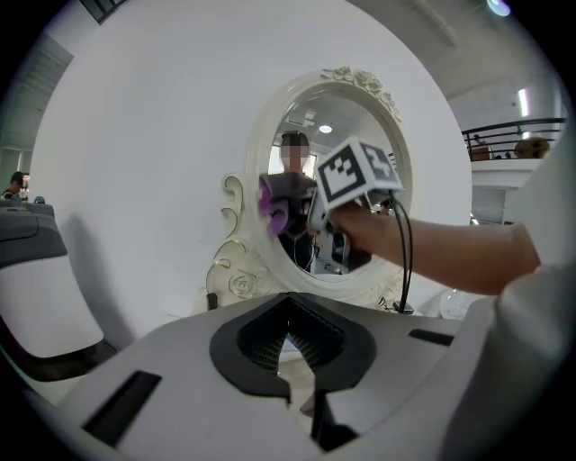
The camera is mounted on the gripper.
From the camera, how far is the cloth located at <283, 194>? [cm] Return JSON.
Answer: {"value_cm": 24.4}
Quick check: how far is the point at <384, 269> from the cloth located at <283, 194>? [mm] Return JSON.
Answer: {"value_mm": 402}
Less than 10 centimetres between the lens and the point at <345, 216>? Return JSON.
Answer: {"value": false}
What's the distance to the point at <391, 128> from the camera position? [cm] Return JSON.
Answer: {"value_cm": 32.4}
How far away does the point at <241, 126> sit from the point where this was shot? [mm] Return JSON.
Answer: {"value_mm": 230}
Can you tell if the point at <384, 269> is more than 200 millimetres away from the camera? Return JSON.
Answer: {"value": true}
